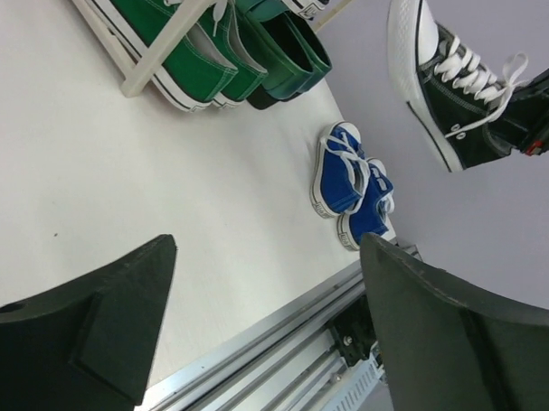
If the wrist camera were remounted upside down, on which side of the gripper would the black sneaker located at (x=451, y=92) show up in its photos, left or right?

left

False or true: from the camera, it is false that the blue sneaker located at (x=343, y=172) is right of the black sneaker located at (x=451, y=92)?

true

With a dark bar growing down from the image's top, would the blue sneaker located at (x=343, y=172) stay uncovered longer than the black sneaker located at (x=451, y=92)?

yes

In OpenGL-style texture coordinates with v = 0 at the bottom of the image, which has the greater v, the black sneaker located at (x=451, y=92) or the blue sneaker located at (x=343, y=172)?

the black sneaker

